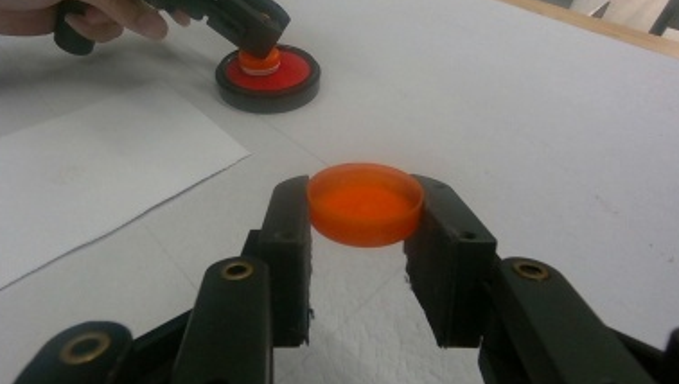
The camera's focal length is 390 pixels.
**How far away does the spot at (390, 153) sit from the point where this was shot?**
Around 221mm

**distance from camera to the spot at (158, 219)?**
Around 180mm

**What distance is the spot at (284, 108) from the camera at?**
Around 241mm

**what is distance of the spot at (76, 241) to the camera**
Around 168mm

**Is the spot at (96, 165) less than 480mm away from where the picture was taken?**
Yes

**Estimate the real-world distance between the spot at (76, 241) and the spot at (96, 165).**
Around 50mm

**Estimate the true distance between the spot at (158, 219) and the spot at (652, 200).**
Around 248mm

